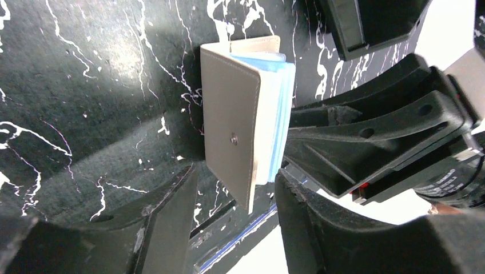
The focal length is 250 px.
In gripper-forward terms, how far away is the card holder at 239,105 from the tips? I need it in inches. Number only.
1.2
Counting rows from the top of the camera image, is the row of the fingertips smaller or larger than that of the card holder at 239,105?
larger
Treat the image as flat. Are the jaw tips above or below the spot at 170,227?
above
